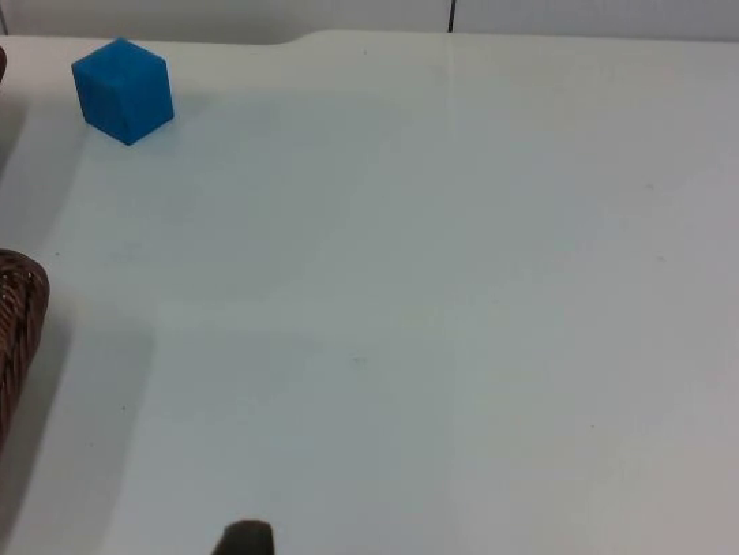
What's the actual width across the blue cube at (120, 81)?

about 74mm

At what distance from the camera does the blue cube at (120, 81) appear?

about 593mm

